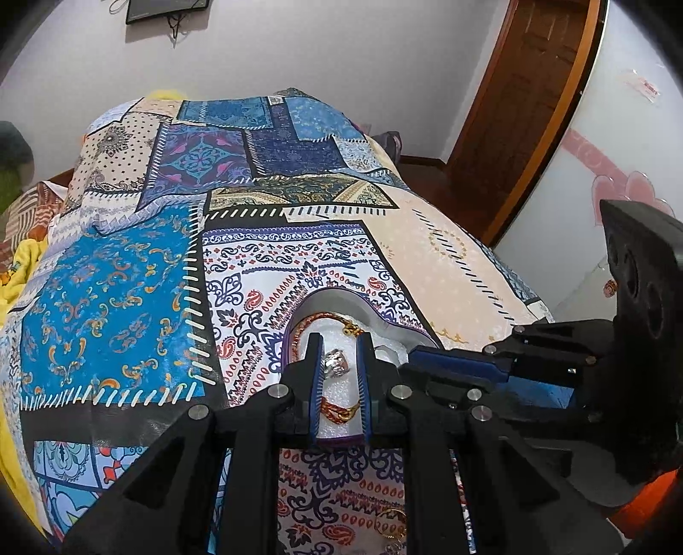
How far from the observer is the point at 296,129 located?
574 millimetres

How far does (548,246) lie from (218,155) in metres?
1.213

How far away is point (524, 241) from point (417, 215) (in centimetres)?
99.4

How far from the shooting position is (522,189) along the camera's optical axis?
0.918 m

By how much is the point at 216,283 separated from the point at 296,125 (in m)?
0.549

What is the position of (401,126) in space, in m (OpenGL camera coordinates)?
(0.428, 1.073, -1.647)

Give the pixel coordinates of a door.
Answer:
(525, 106)

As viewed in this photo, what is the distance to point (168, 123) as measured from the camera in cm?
41.0

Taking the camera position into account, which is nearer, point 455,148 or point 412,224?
point 412,224

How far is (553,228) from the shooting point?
833mm

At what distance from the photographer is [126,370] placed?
0.123 meters

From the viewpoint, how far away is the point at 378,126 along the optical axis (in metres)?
1.577

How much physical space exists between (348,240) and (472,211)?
1.835 metres

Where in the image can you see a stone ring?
(335, 362)

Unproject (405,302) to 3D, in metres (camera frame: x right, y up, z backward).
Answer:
(0.056, -0.024, -0.226)

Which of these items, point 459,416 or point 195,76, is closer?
point 459,416

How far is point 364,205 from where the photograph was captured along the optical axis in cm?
31.8

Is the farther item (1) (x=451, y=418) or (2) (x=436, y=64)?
(2) (x=436, y=64)

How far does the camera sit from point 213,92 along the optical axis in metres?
0.961
